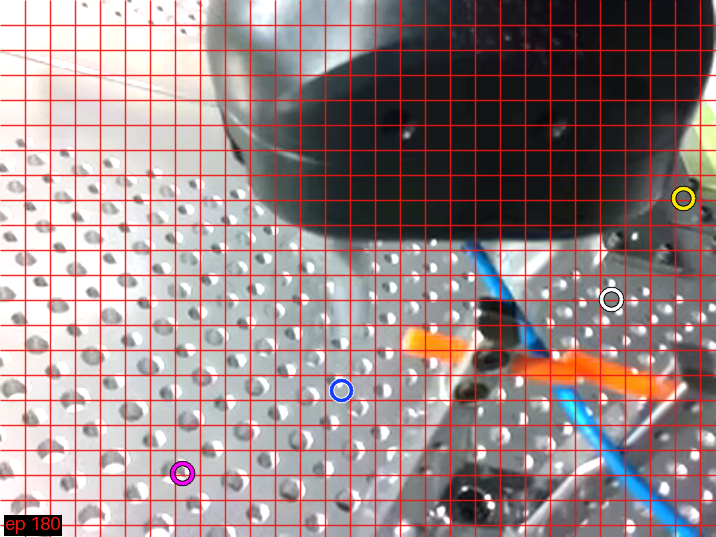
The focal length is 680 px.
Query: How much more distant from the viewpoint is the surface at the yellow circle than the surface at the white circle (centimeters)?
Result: Relative to the surface at the white circle, the surface at the yellow circle is further back by 8.8 centimeters.
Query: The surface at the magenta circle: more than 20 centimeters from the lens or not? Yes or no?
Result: yes
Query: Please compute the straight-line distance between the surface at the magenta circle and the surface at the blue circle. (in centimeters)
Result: The distance of the surface at the magenta circle from the surface at the blue circle is about 6.7 centimeters.
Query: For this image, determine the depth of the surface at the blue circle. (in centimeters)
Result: The camera sees the surface at the blue circle at a depth of 27.1 centimeters.
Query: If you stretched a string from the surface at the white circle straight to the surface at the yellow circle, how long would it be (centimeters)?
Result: As the crow flies, the surface at the white circle to the surface at the yellow circle is 13.4 centimeters.
